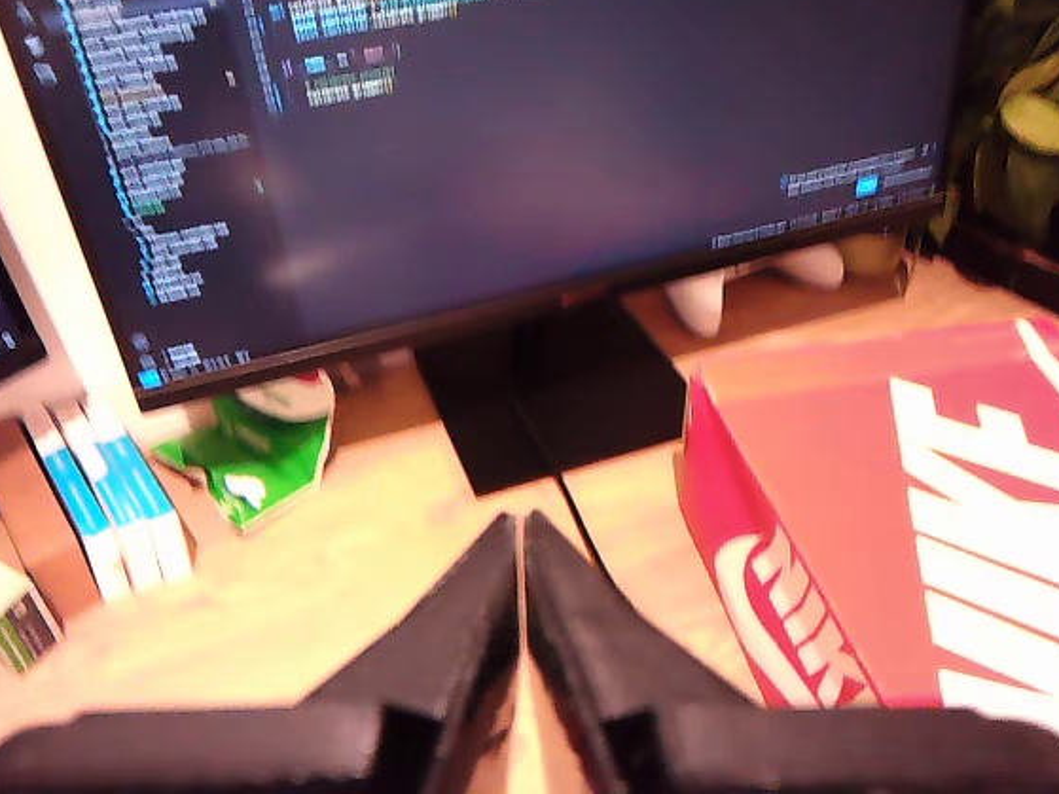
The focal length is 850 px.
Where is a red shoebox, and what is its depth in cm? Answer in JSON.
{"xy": [895, 527], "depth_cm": 39.0}
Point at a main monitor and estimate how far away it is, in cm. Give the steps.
Position in the image: (516, 95)
Endpoints: (44, 146), (944, 146)
Span in pixels = 944 - 44 = 900 px
True span: about 55.1 cm
Depth = focal length * true span / span in pixels = 850 * 55.1 / 900 = 52.0 cm
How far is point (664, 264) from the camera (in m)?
0.56
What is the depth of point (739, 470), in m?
0.45
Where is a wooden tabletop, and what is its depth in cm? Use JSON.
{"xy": [345, 567], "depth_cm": 54.0}
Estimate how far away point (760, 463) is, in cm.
43.0
